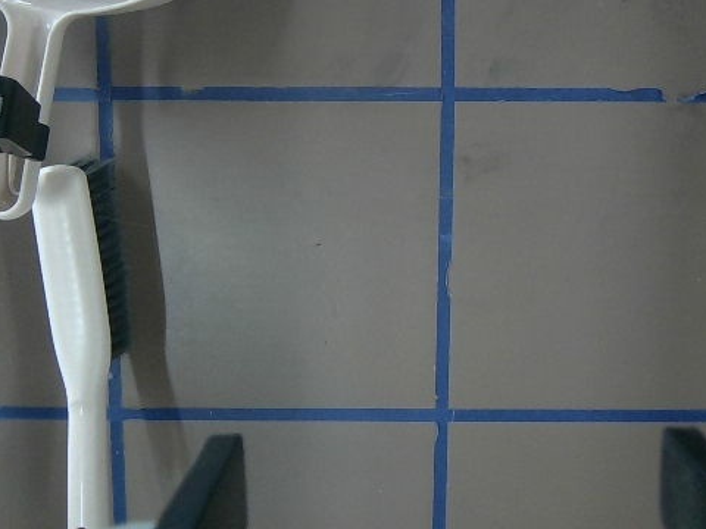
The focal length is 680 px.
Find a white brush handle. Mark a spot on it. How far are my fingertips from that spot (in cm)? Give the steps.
Where the fingertips would meet: pixel (450, 450), depth ≈ 16.0 cm
White brush handle: pixel (66, 240), depth ≈ 44.1 cm
Ahead = object depth − fingertip depth = 44.1 − 16.0 = 28.1 cm
Right of the fingertips ≈ -23.0 cm
Down from the fingertips ≈ -3.1 cm
Distance = √(ahead² + right² + down²) = √(28.1² + (-23.0)² + (-3.1)²) = 36.4 cm
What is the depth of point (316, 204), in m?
0.49
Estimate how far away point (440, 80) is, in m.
0.48
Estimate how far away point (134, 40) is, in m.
0.48
